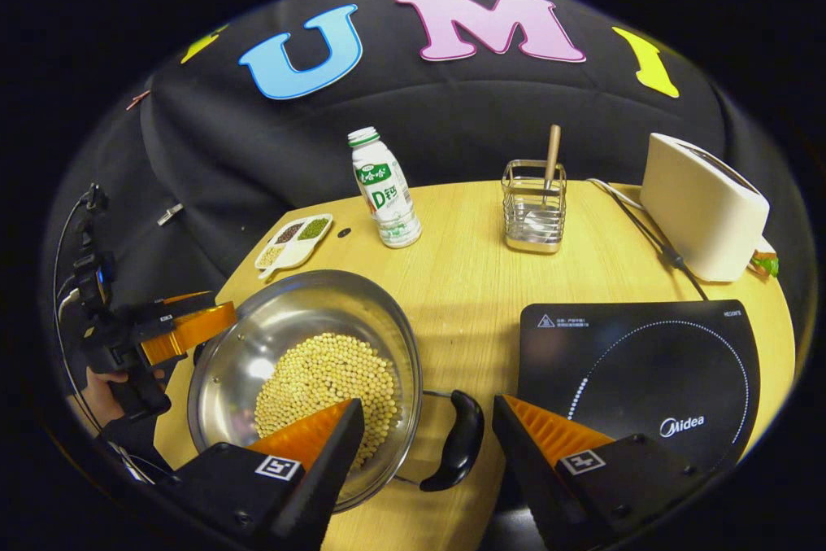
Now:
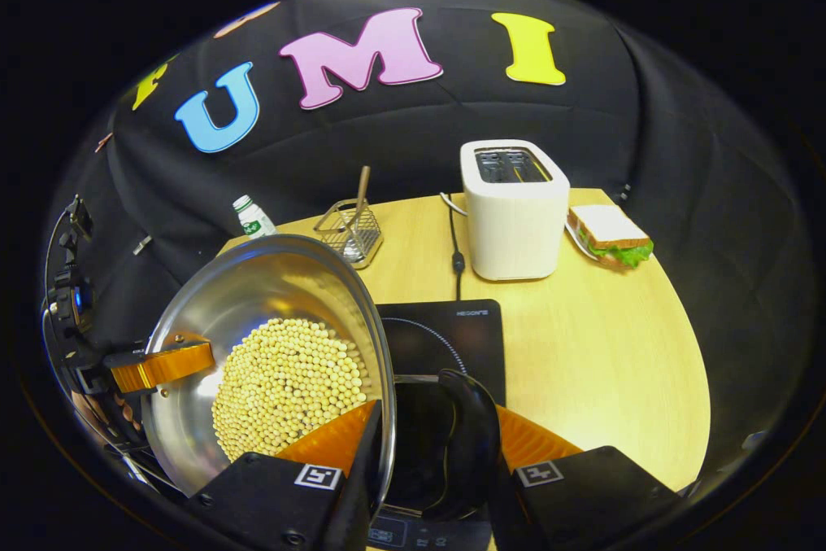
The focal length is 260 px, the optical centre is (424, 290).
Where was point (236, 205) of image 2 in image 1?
[354, 137]
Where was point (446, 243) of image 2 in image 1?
[636, 237]
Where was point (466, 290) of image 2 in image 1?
[684, 293]
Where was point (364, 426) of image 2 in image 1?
on the gripper
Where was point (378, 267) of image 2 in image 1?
[578, 255]
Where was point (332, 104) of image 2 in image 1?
[461, 60]
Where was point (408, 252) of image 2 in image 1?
[605, 241]
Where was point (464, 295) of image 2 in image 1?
[685, 297]
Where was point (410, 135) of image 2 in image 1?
[549, 112]
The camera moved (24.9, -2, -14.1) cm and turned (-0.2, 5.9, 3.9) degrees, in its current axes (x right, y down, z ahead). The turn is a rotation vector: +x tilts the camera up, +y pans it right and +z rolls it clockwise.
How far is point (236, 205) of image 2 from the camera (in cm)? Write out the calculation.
In image 1: (354, 137)
Lens distortion: too large to triangulate
Estimated depth ≈ 40.0 cm
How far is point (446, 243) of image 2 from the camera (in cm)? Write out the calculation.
In image 1: (636, 237)
Lens distortion: too large to triangulate
Estimated depth ≈ 46.1 cm
